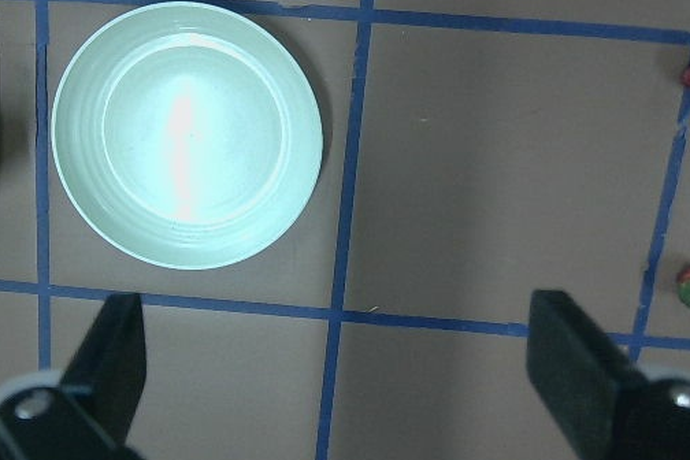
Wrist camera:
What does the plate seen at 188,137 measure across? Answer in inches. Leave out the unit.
7.8
